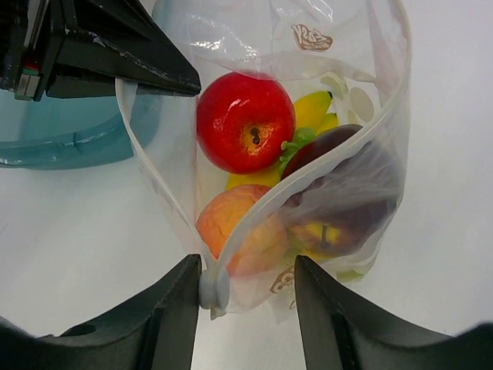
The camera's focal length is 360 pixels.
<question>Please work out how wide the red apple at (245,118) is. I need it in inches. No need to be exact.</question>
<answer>About 3 in.</answer>
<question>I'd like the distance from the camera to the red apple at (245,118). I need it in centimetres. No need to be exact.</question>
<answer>About 26 cm.</answer>
